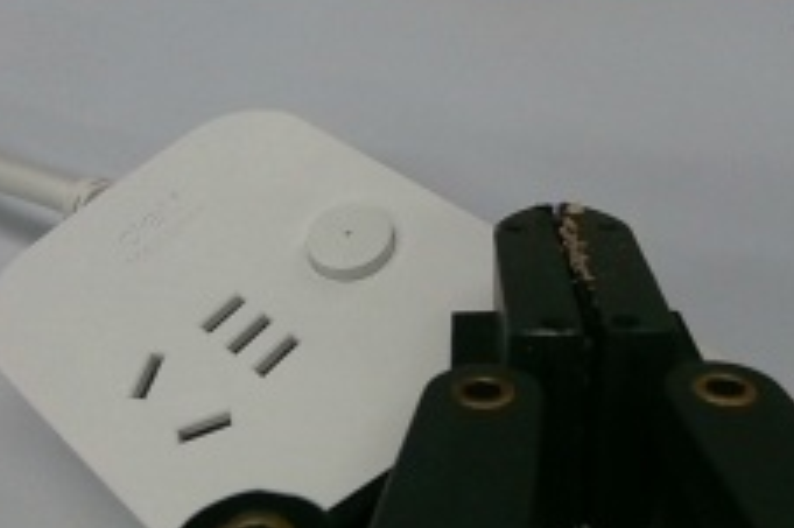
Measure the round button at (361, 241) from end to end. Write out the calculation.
Real size ≈ 1.4 cm
Opposite edges: (309, 241), (393, 241)
Size in the image = 393 - 309 = 84 px
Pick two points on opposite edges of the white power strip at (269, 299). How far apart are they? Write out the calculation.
Real size ≈ 6.5 cm
Opposite edges: (92, 464), (400, 179)
Size in the image = √((400 - 92)² + (464 - 179)²) = 420 px
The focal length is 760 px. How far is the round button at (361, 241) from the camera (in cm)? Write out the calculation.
Depth = focal length × real size / size in the image = 760 × 1.4 / 84 = 12.7 cm
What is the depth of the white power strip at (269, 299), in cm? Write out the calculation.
Depth = focal length × real size / size in the image = 760 × 6.5 / 420 = 11.8 cm
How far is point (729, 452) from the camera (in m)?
0.064
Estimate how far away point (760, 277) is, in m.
0.155
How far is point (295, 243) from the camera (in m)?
0.126
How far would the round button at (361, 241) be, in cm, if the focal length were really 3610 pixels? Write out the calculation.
Depth = focal length × real size / size in the image = 3610 × 1.4 / 84 = 60.2 cm
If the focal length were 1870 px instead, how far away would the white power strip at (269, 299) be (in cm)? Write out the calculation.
Depth = focal length × real size / size in the image = 1870 × 6.5 / 420 = 28.9 cm
